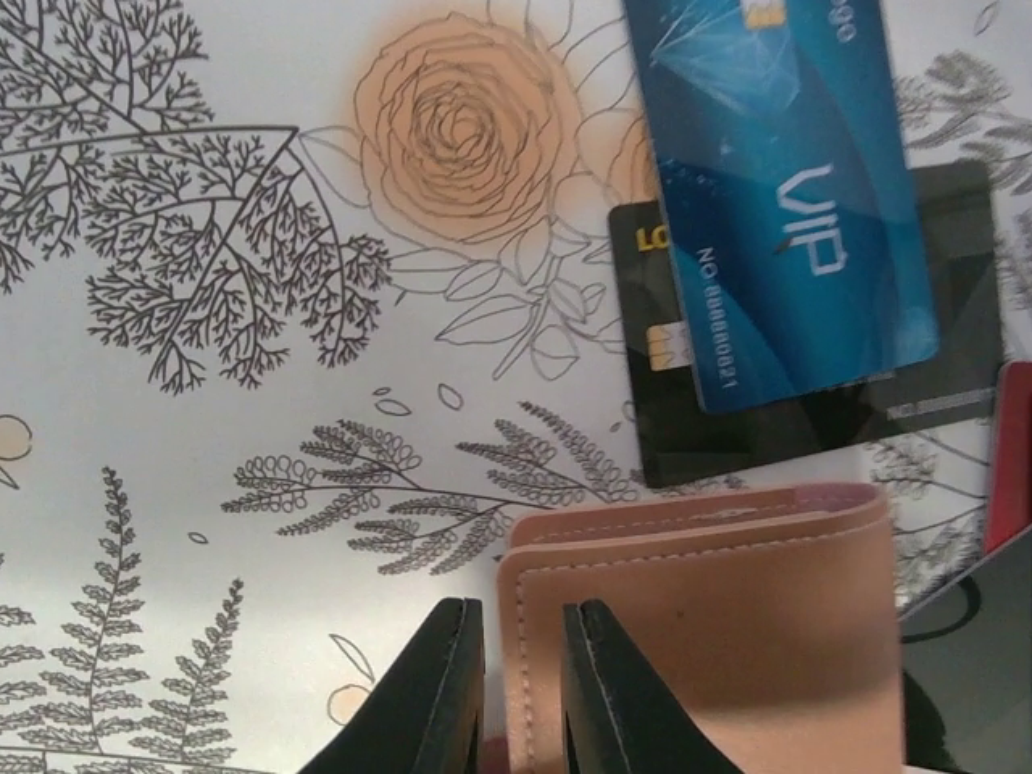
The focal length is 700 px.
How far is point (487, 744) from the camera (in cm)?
12.9
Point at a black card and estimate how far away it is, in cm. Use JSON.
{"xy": [697, 444], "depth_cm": 13.5}
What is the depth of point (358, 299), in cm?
12.0
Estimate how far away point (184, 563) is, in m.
0.118
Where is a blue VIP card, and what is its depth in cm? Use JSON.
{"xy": [763, 71], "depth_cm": 13.2}
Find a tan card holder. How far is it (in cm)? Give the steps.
Pixel: (739, 579)
Endpoints: (504, 643), (897, 627)
Size in pixels = sqrt((897 - 504)^2 + (643 - 627)^2) = 393 px
Physical size ≈ 6.6 cm
Depth = focal length * physical size / size in pixels = 700 * 6.6 / 393 = 11.8 cm
